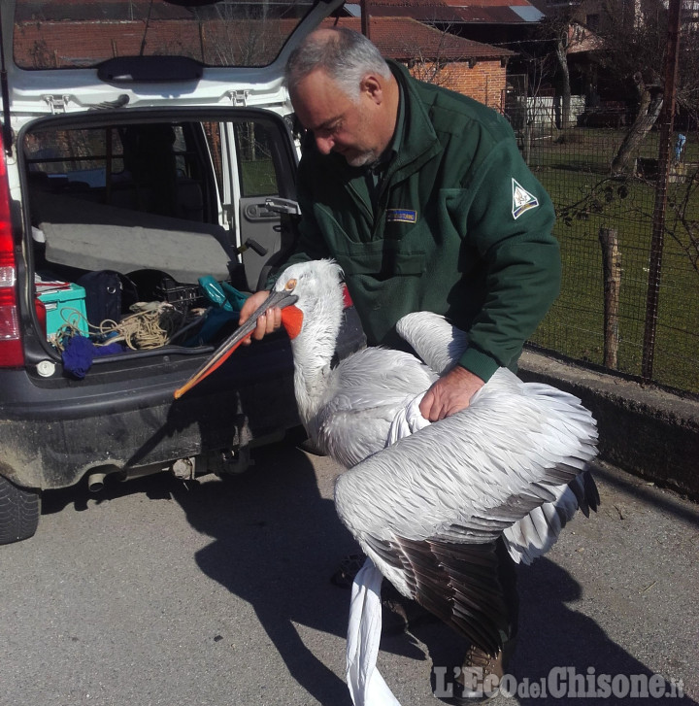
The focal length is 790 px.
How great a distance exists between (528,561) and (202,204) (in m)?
4.00

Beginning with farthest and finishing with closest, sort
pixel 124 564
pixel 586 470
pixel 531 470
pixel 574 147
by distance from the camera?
pixel 574 147, pixel 124 564, pixel 586 470, pixel 531 470

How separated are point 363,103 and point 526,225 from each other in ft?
2.40

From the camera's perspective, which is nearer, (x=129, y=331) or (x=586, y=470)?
(x=586, y=470)

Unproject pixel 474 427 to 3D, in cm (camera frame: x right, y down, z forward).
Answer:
(44, 26, 275)

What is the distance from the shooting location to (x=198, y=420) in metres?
3.97

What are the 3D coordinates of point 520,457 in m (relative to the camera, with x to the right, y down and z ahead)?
(0.61, 0.37, 2.78)

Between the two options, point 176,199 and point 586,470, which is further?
point 176,199

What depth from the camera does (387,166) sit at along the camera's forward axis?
3.05 m

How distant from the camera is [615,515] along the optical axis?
425cm

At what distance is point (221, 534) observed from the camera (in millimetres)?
4289

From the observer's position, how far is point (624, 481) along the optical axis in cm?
457

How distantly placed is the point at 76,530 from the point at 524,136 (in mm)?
4519

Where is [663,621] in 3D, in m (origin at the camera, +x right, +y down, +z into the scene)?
(1.35, 1.15, 3.37)

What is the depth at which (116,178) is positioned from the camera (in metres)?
6.20

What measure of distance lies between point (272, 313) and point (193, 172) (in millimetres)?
3268

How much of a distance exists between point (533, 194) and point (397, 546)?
4.43 feet

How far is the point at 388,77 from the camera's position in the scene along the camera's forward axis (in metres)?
2.92

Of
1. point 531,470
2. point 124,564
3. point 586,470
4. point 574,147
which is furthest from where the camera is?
point 574,147

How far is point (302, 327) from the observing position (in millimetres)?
3467

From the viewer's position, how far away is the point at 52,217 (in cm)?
509

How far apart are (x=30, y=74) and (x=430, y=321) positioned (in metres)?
2.37
